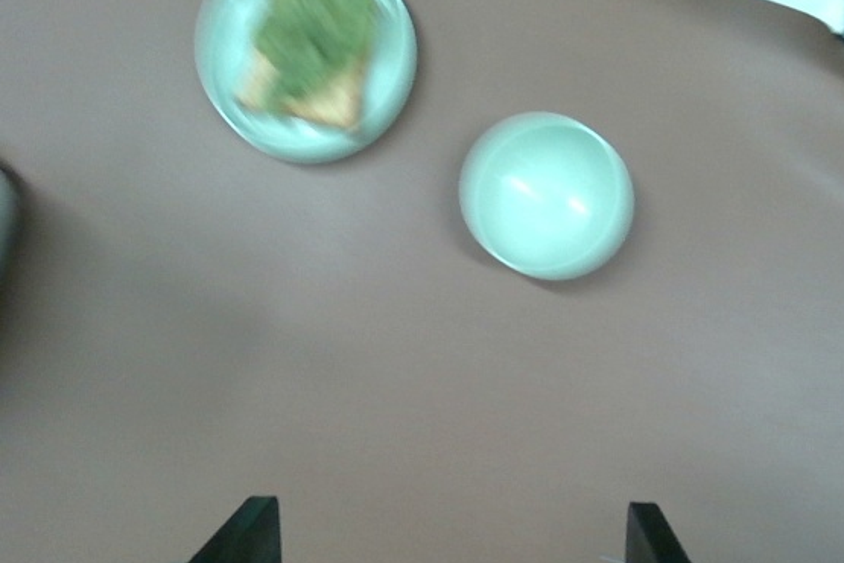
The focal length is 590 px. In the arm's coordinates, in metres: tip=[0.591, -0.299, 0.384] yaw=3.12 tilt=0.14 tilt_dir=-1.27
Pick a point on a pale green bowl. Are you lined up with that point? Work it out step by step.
Pale green bowl: at (545, 189)
Going straight down, the gripper lands at: (500, 395)
Offset right in the image ≈ 0.045 m
Offset up in the image ≈ 0.190 m
Image right, in the arm's axes = (cos(yaw), sin(yaw)) = (cos(3.12), sin(3.12)) = (-1.000, 0.022)
Image up, in the arm's axes = (-sin(yaw), cos(yaw)) = (-0.022, -1.000)
Move = offset right × image right + offset up × image up = 0.045 × (-1.000, 0.022) + 0.190 × (-0.022, -1.000) = (-0.049, -0.189) m
New position = tip + move = (0.591, -0.299) + (-0.049, -0.189) = (0.542, -0.488) m
Distance to move = √((-0.049)² + (-0.189)²) = 0.195 m
Lined up (within 0.02 m)? 0.195 ≥ 0.02, so no
